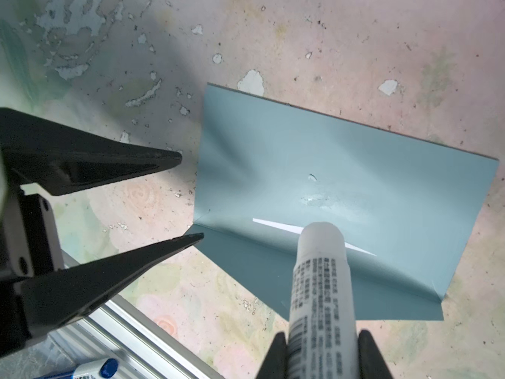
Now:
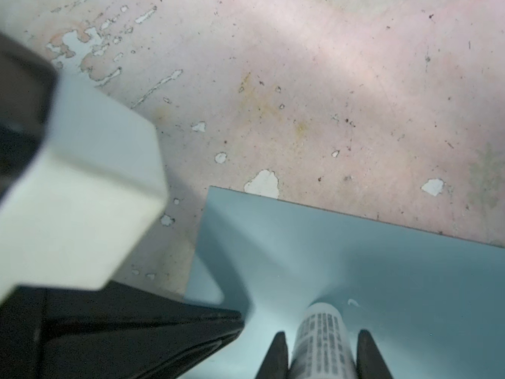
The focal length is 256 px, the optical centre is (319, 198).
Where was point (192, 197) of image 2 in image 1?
[199, 92]
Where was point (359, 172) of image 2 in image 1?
[327, 73]
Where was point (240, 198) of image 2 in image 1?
[234, 94]
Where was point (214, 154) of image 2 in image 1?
[211, 55]
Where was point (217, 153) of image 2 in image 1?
[214, 54]
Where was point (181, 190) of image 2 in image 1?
[191, 87]
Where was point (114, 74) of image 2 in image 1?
out of view
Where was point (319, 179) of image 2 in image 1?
[295, 78]
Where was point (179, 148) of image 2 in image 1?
[184, 49]
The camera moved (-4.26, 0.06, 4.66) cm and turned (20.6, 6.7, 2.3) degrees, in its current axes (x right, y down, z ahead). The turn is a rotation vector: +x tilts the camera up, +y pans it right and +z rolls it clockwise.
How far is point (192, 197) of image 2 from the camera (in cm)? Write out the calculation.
Match in image 1: (199, 92)
Lens distortion: small, but non-square pixels can throw off triangulation
Depth ≈ 15.5 cm
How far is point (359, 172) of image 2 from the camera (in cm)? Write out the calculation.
Match in image 1: (327, 73)
Lens distortion: small, but non-square pixels can throw off triangulation
Depth ≈ 15.3 cm
